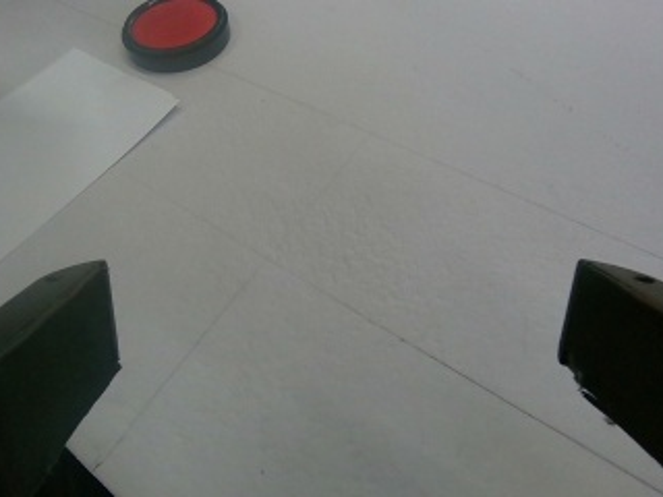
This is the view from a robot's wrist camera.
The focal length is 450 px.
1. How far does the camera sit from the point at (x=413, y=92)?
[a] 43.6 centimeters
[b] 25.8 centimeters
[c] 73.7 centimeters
b
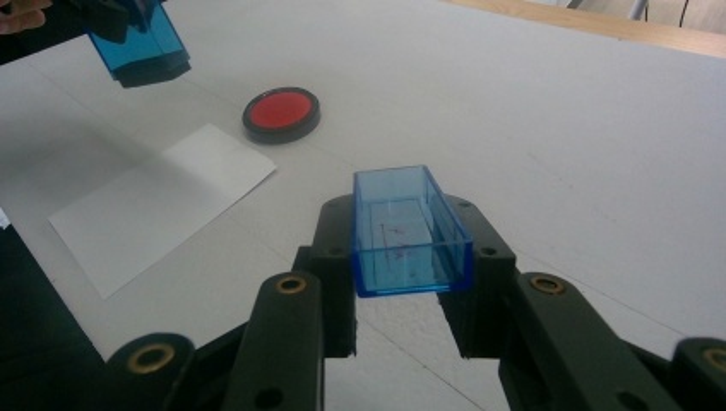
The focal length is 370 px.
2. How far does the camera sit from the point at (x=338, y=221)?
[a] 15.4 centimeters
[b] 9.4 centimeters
b
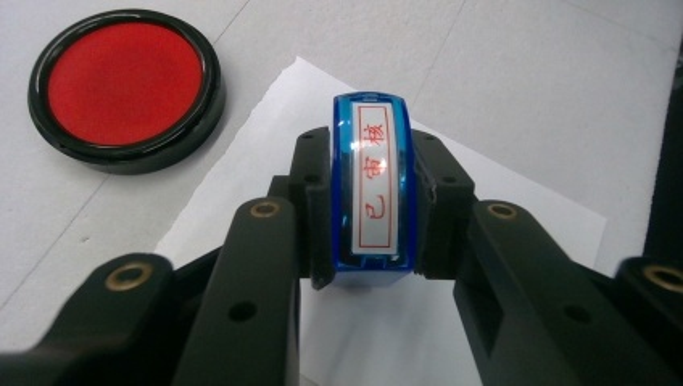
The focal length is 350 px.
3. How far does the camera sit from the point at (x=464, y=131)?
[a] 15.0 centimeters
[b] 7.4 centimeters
a
